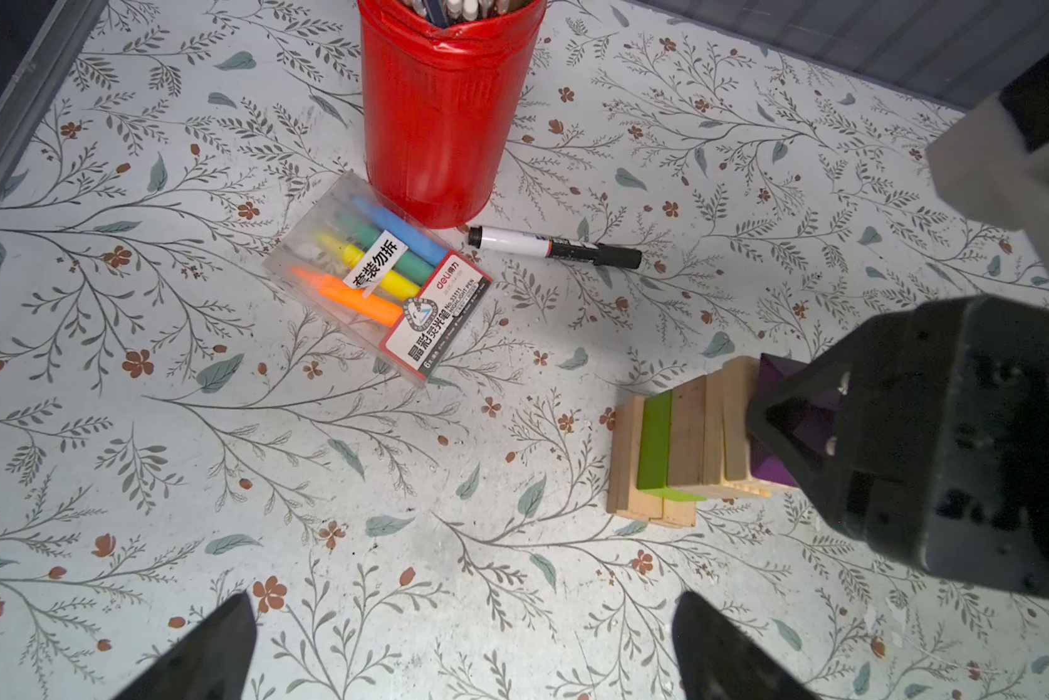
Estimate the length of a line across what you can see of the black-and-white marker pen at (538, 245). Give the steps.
True size: about 14.6 cm
Endpoints: (468, 236), (641, 259)
Apparent size = sqrt((641 - 468)^2 + (259 - 236)^2) = 175 px
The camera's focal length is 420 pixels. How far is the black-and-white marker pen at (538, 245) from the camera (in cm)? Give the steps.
Distance from the camera = focal length * true size / apparent size = 420 * 14.6 / 175 = 35.0 cm
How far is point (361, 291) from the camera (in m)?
0.298
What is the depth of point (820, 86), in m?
0.472
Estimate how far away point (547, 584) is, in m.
0.284
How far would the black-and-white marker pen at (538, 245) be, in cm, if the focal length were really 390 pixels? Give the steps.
Distance from the camera = focal length * true size / apparent size = 390 * 14.6 / 175 = 32.5 cm
